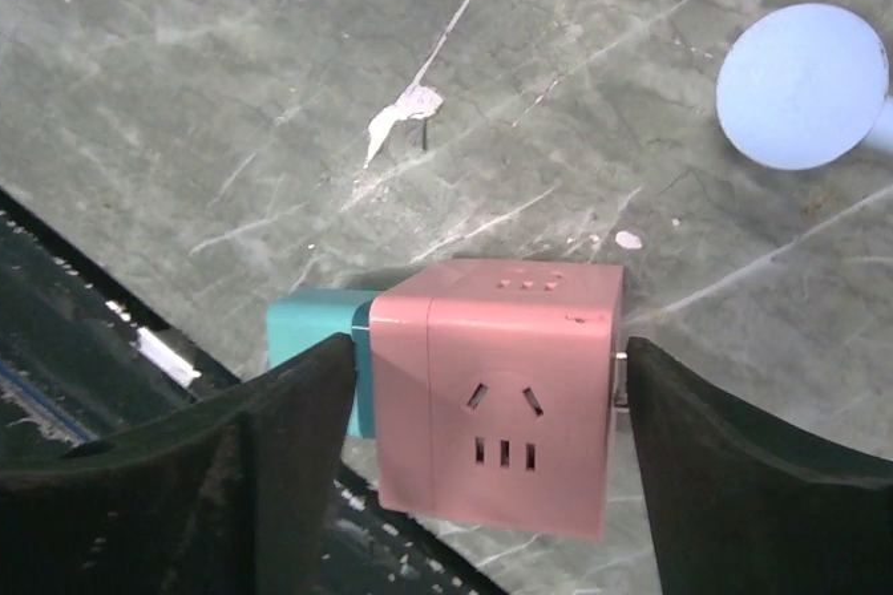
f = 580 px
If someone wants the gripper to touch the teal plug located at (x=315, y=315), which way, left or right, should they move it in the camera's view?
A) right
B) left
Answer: B
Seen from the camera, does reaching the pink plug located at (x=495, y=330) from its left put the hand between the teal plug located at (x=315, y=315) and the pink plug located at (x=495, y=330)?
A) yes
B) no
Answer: A
